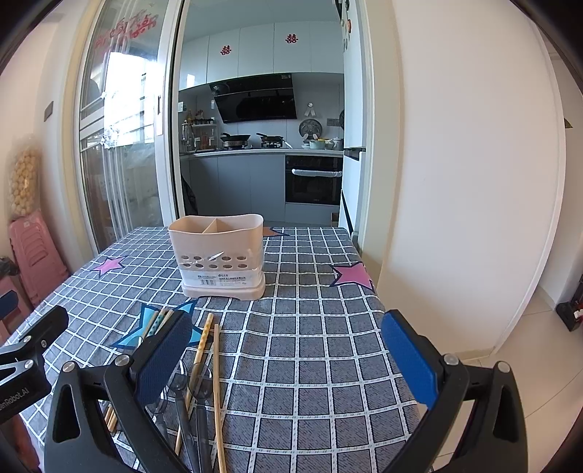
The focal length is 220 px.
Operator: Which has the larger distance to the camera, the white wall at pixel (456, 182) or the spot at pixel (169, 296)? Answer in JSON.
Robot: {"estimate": "spot at pixel (169, 296)"}
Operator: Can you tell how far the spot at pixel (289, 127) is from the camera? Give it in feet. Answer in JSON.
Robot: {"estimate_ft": 7.3}
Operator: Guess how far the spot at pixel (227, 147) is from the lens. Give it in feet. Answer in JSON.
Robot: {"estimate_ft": 7.1}
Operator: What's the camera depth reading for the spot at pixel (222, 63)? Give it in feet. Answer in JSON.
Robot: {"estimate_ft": 5.5}
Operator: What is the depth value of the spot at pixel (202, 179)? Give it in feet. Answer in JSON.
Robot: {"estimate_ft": 7.0}
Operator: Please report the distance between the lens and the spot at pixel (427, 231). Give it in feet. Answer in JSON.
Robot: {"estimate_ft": 1.3}
